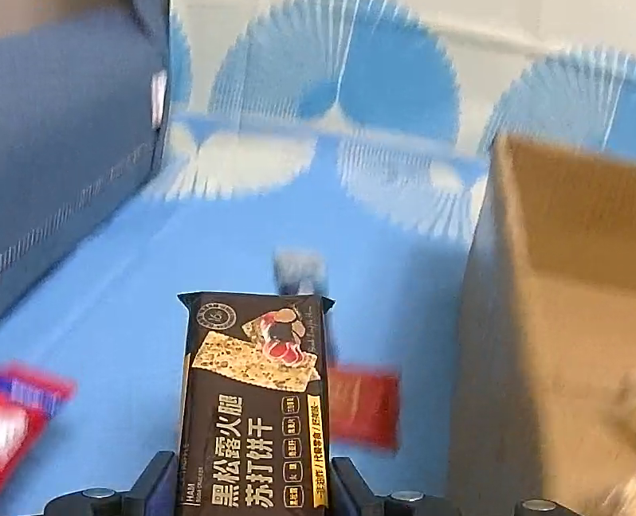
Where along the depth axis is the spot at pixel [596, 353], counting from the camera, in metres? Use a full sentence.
The camera is separated from the spot at pixel [596, 353] by 0.351 metres.

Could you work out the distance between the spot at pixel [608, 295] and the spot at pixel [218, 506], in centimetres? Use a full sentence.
The distance separating the spot at pixel [608, 295] and the spot at pixel [218, 506] is roughly 38.2 centimetres.

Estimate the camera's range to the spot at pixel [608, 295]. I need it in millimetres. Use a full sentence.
The estimated depth of the spot at pixel [608, 295] from the camera is 415 millimetres.

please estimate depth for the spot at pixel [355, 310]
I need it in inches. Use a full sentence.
Seen from the camera, the spot at pixel [355, 310] lies at a depth of 16.7 inches.

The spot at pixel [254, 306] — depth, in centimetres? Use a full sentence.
From the lens, the spot at pixel [254, 306] is about 17.4 centimetres away.

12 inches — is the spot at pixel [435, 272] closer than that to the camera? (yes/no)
No

